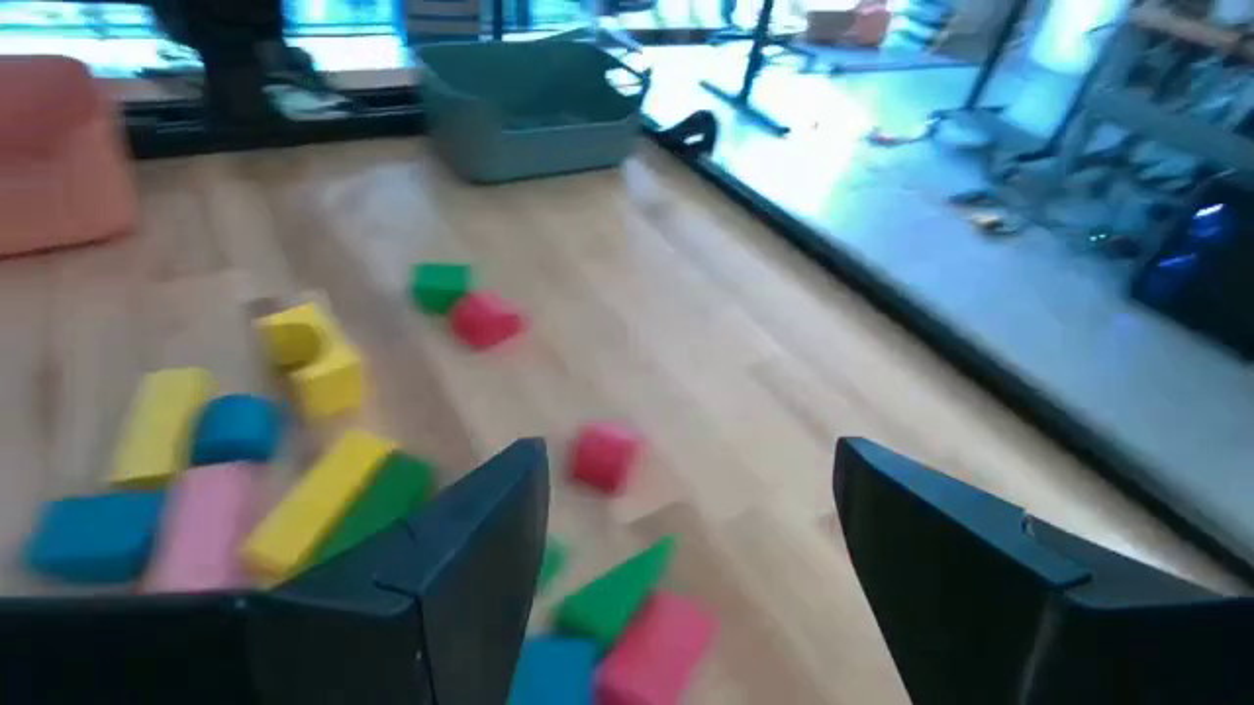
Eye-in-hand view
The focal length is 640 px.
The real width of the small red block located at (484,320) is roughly 3.9cm.
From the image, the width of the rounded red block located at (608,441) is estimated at 3.2cm.
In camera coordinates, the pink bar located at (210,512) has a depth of 27.1cm.
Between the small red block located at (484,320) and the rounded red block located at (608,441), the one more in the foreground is the rounded red block.
